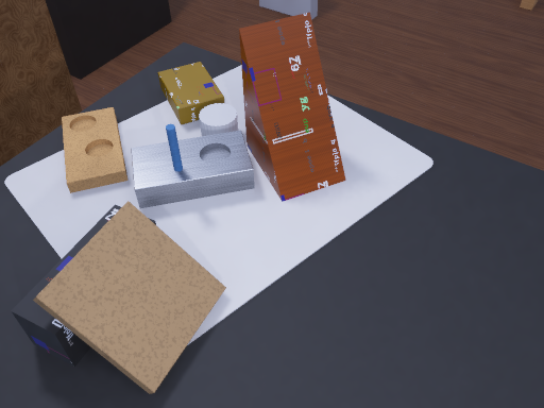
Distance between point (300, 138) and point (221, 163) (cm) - 8.2 cm
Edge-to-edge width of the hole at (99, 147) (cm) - 3.0 cm
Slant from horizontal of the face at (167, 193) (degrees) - 90 deg
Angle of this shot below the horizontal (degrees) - 47 deg
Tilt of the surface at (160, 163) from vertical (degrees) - 90 deg
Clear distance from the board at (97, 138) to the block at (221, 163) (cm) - 0.9 cm
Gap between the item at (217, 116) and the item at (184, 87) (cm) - 1.1 cm
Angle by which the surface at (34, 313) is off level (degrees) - 0 deg
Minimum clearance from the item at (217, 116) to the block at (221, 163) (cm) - 1.3 cm
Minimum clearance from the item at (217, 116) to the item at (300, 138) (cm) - 1.8 cm
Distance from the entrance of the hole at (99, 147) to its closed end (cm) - 0.7 cm
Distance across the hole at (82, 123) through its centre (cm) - 3.0 cm
